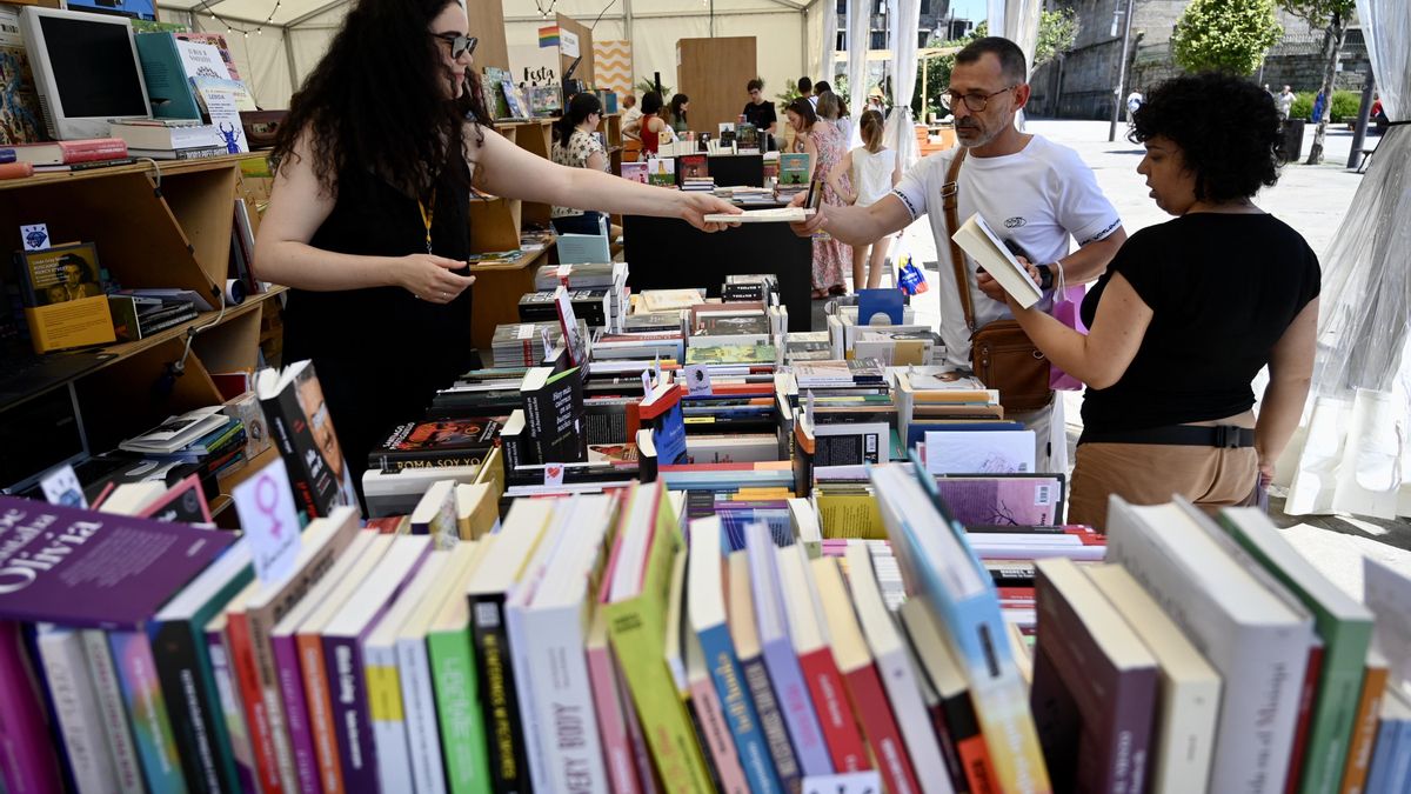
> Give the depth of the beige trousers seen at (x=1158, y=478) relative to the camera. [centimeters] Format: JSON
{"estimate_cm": 168.9}
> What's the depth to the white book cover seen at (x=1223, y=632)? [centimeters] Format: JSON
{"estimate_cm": 67.5}
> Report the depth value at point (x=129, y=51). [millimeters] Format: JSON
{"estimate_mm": 2300}
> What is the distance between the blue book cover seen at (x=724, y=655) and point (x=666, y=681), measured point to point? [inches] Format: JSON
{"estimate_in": 1.9}
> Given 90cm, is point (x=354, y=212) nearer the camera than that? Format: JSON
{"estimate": false}
